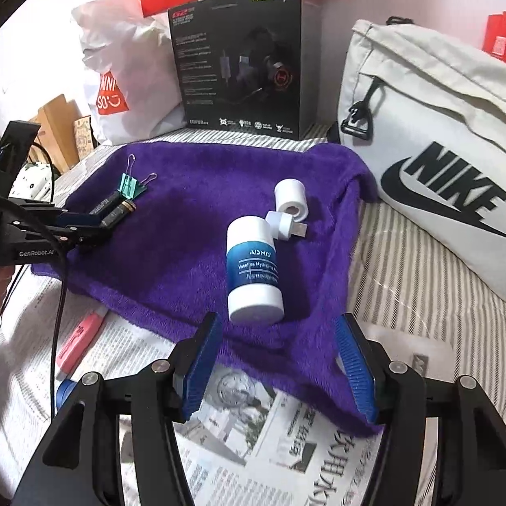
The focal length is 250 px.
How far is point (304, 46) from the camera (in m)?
0.237
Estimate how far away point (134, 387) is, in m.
0.061
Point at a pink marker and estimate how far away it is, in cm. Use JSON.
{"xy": [74, 347], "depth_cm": 14.6}
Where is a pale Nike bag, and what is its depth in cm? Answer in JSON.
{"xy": [474, 149], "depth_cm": 14.4}
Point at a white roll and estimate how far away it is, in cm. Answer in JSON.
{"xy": [289, 190], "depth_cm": 21.8}
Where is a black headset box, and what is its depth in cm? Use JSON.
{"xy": [246, 49], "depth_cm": 25.1}
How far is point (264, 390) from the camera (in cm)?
14.8
